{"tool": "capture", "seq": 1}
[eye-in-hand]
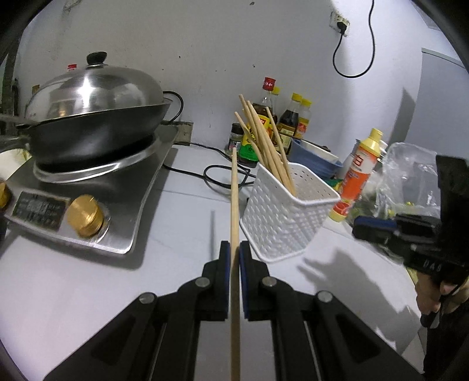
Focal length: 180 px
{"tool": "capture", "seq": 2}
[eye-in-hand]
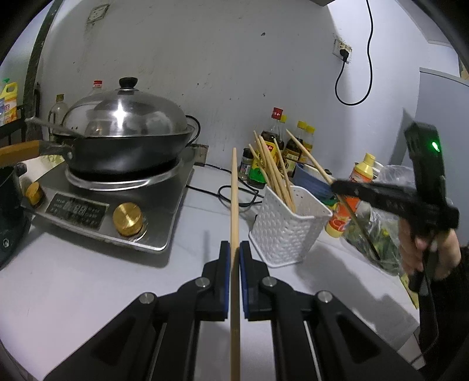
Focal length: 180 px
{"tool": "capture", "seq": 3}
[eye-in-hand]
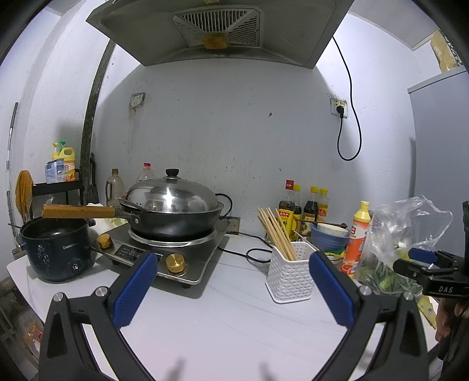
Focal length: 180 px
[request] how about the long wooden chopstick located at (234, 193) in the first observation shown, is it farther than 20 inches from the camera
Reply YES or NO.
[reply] NO
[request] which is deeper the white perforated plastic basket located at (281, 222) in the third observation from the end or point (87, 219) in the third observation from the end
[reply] The white perforated plastic basket located at (281, 222) in the third observation from the end, by depth.
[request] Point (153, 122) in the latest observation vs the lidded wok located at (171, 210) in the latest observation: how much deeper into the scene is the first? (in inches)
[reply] by 13.7 inches
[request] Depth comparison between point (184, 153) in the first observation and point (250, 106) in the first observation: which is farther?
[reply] Point (184, 153) in the first observation, it's more distant.
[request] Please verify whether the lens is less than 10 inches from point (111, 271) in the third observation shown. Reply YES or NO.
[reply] NO
